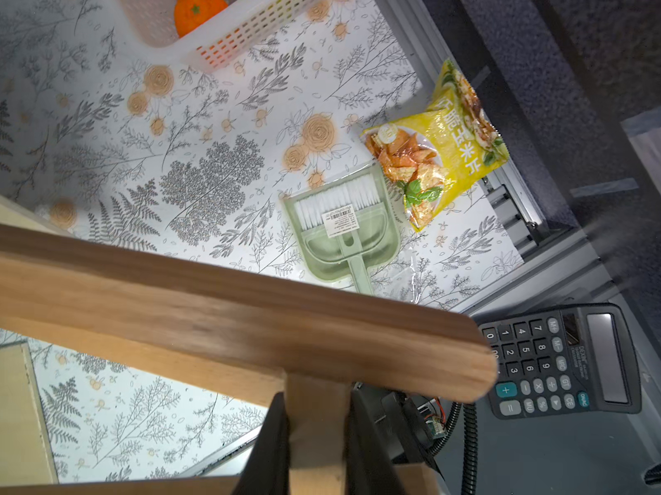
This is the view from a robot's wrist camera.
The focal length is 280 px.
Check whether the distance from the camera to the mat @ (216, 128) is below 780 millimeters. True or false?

true

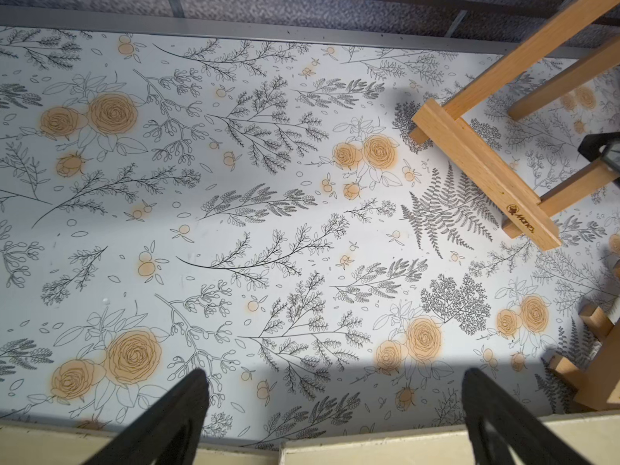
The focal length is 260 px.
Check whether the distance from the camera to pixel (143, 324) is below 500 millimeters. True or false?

true

